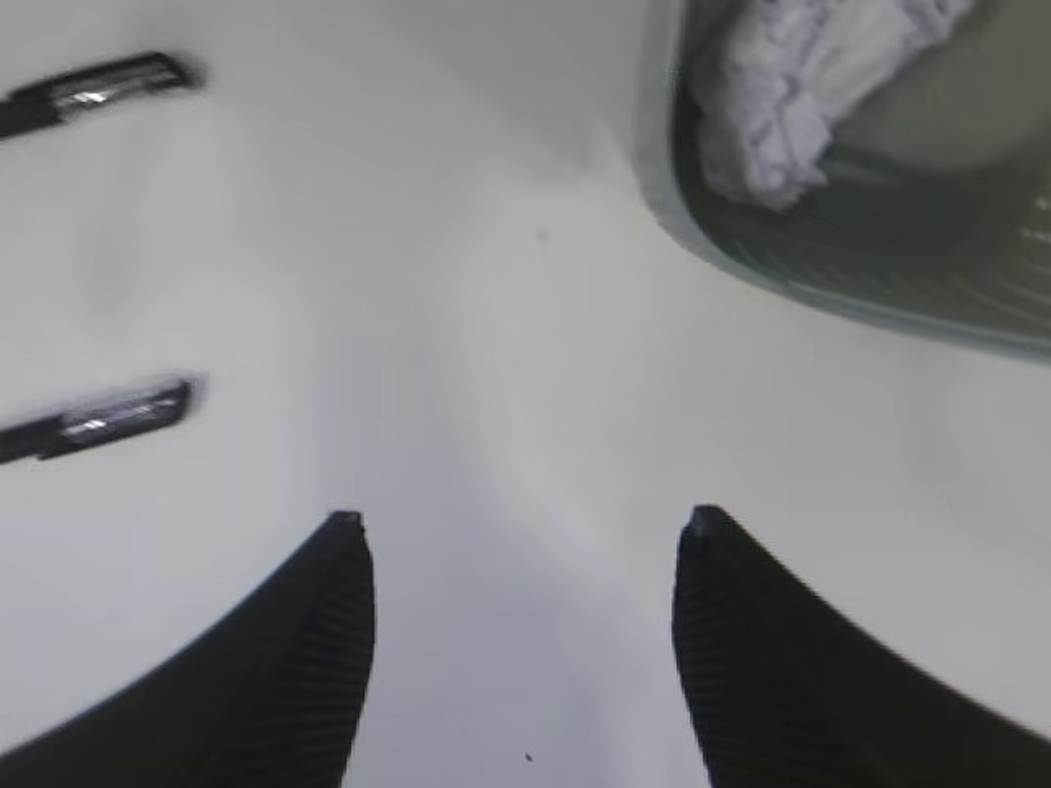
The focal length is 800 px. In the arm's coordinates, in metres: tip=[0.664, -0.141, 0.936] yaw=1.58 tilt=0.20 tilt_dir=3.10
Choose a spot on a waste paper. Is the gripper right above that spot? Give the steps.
Waste paper: at (813, 81)
Going straight down, the gripper lands at: (507, 345)
Gap right in the picture ~ 0.081 m
Gap up in the picture ~ 0.077 m
Picture right, in the arm's axes = (cos(yaw), sin(yaw)) = (cos(1.58), sin(1.58)) = (-0.009, 1.000)
Picture up, in the arm's axes = (-sin(yaw), cos(yaw)) = (-1.000, -0.009)
Move = gap right * picture right + gap up * picture up = 0.081 * (-0.009, 1.000) + 0.077 * (-1.000, -0.009) = (-0.078, 0.080) m
Target = tip + move = (0.664, -0.141) + (-0.078, 0.080) = (0.586, -0.061) m
Length of the move = sqrt((-0.078)**2 + 0.080**2) = 0.112 m
Lined up (within 0.02 m)? 0.112 >= 0.02, so no
